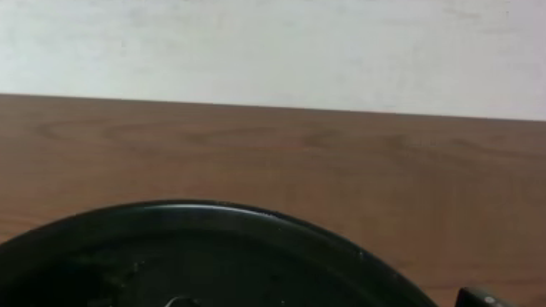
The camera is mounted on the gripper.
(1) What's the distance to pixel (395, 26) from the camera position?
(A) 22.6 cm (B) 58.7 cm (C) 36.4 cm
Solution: B
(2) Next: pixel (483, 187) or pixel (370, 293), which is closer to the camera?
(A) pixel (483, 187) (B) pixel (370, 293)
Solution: B
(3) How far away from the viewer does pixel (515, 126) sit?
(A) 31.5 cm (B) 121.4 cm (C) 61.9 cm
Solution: C
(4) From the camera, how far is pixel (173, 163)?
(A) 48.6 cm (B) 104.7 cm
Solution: A
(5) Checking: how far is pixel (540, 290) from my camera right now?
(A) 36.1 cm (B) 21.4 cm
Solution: A
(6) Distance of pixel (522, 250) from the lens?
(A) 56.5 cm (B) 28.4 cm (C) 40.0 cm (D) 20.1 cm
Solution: C
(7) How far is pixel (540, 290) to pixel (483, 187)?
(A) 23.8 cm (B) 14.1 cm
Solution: B
